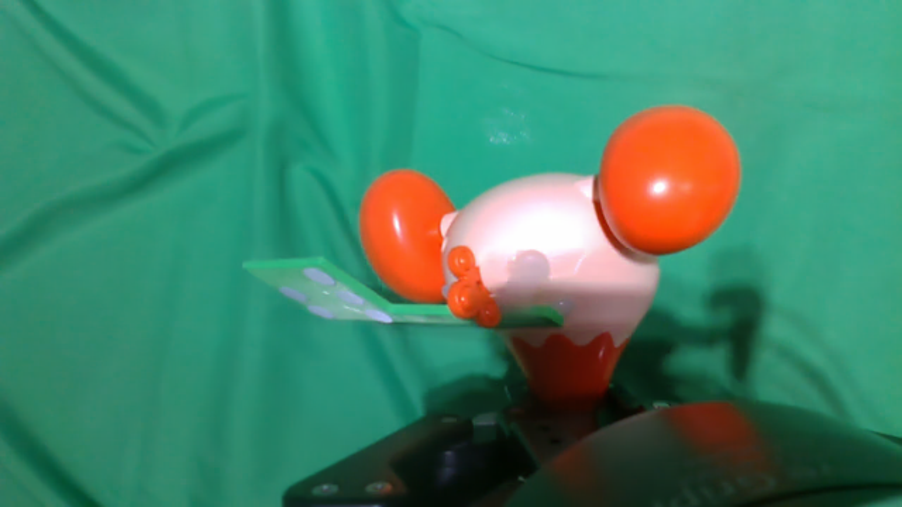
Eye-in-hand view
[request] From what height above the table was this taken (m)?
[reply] 0.350
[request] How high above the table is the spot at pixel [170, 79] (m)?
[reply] 0.000
